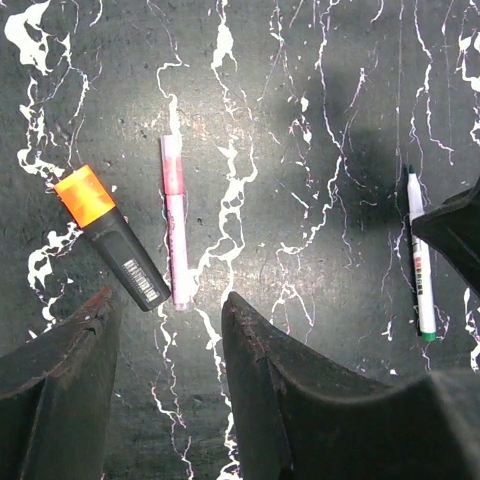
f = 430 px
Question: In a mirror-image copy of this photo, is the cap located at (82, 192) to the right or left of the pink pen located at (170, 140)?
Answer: right

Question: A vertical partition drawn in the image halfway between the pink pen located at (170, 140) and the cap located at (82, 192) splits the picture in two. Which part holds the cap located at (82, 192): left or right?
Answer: left

